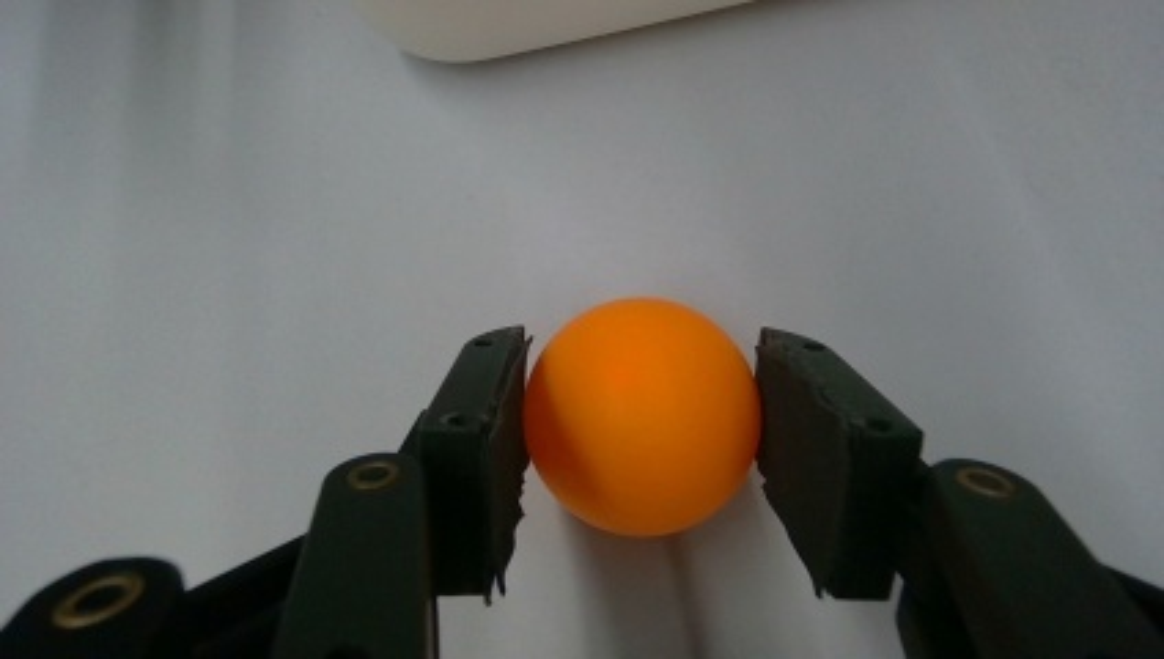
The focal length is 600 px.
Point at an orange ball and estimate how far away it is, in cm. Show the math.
Pixel: (641, 391)
Opposite edges: (525, 417), (759, 417)
Span in the image = 759 - 525 = 234 px
Physical span ≈ 3.4 cm
Depth = focal length × physical span / span in the image = 600 × 3.4 / 234 = 8.7 cm
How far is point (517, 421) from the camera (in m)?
0.086
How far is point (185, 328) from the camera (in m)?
0.143
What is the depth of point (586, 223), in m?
0.143
